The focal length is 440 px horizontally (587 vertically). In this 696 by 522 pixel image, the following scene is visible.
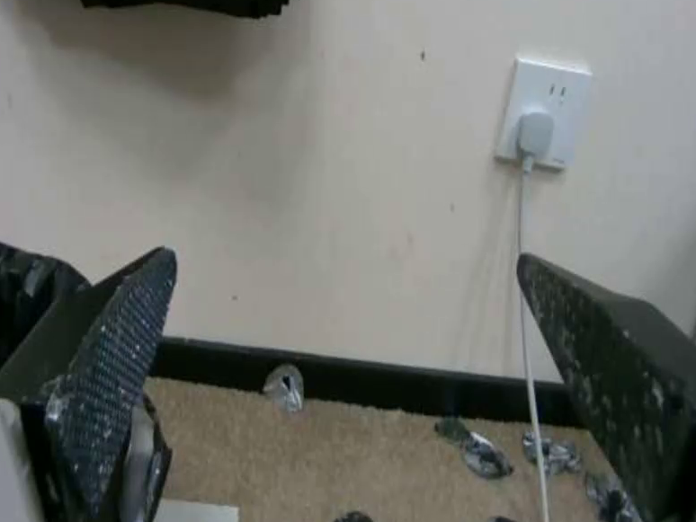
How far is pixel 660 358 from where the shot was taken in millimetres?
84

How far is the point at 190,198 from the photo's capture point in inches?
20.74

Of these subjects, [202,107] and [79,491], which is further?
[202,107]

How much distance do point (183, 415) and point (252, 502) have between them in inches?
5.77

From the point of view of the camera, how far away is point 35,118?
485mm

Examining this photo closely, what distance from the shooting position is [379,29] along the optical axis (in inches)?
17.93

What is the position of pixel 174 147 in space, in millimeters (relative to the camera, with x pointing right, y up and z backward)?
(-208, 101, -503)

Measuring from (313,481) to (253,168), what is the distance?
294 millimetres

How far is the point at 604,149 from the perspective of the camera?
51.0 cm

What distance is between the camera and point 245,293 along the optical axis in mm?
578

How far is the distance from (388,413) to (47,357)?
58.2 centimetres

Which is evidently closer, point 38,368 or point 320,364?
point 38,368

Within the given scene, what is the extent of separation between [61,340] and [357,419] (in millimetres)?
557

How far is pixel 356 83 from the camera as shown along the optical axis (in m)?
0.48

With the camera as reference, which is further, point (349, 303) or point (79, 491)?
point (349, 303)

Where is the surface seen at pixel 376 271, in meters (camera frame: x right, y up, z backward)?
(0.035, -0.011, -0.566)

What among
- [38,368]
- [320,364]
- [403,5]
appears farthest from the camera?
[320,364]

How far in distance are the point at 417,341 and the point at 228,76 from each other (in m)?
0.36

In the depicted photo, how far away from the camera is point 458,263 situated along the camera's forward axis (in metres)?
0.56

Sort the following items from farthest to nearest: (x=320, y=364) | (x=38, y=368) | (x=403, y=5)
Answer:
(x=320, y=364), (x=403, y=5), (x=38, y=368)

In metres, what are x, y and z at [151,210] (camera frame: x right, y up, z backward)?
(-0.250, 0.047, -0.532)

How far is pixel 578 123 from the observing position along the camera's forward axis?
1.619 ft
